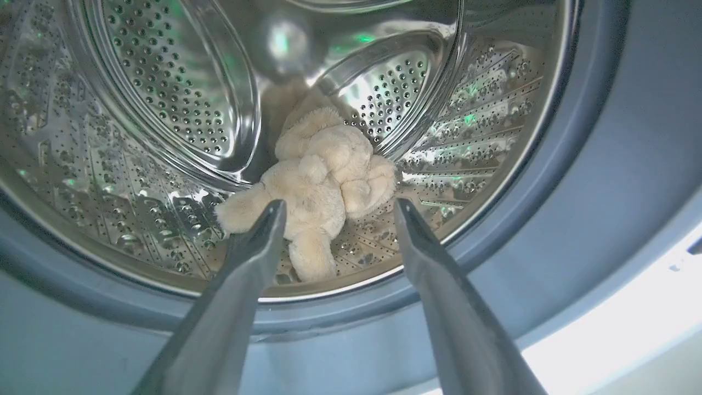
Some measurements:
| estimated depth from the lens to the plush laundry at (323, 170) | 0.375 metres |
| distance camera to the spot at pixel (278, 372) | 0.180 metres |
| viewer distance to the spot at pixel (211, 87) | 0.380 metres |
